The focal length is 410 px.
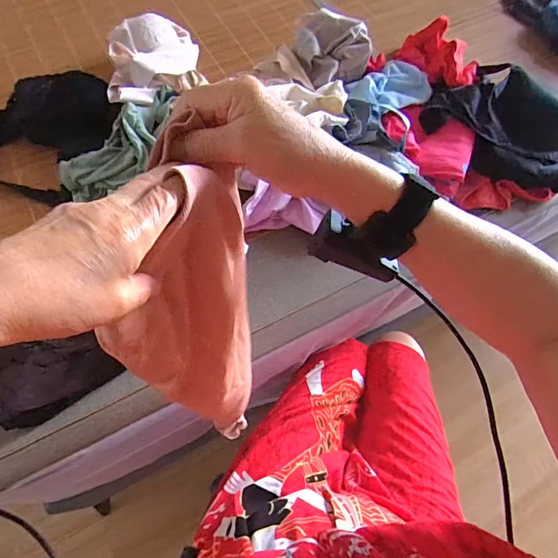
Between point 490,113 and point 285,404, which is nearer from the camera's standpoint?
point 285,404

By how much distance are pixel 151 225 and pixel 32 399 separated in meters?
0.401

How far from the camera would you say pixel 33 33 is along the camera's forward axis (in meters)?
0.857

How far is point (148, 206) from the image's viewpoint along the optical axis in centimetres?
22.3

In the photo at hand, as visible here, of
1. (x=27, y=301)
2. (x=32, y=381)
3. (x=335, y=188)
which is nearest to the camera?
(x=27, y=301)

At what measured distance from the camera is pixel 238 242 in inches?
12.34

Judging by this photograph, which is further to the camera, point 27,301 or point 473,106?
point 473,106

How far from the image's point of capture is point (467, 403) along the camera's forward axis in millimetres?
1014

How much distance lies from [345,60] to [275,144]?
58.5cm

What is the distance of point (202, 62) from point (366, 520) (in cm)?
86.1

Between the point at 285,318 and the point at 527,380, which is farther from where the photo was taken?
the point at 285,318

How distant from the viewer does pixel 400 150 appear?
25.70 inches

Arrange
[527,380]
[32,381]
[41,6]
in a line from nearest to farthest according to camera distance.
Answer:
1. [527,380]
2. [32,381]
3. [41,6]

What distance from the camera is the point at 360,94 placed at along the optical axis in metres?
0.711

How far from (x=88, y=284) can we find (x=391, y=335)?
62.2 cm

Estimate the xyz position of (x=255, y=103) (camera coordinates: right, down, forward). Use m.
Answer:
(-0.015, -0.107, 0.256)

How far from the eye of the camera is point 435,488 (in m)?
0.525

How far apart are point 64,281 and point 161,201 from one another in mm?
69

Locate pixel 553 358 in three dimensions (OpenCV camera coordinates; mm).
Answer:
(192, 56, 288)

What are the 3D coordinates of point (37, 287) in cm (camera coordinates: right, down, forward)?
(-10.9, 0.4, 17.9)

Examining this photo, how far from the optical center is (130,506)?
913 mm

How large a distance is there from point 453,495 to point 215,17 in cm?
102.4

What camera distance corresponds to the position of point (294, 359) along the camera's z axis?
623 millimetres
